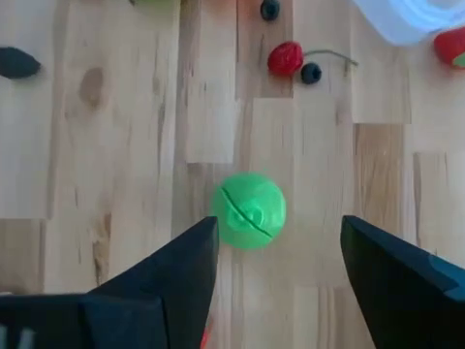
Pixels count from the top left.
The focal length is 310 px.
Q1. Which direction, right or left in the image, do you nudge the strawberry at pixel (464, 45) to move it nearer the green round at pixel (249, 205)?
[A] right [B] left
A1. B

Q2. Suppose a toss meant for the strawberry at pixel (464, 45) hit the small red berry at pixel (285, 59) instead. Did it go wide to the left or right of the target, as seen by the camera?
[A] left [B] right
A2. A

